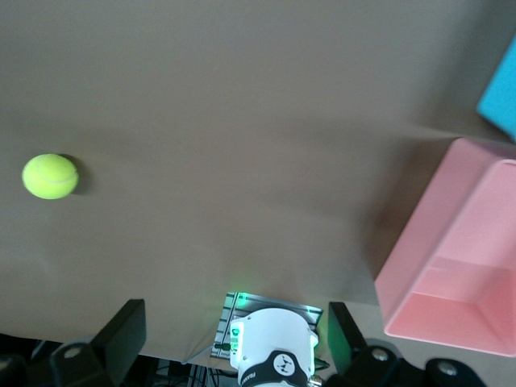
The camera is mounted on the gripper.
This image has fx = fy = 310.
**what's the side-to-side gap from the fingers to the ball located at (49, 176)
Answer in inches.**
11.1 inches to the left.

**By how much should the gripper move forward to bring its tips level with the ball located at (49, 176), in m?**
0.279 meters.

